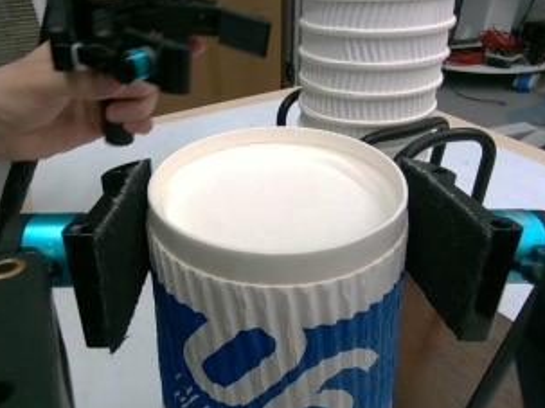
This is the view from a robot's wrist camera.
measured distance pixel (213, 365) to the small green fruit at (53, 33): Not in the image
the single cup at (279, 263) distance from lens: 72 mm
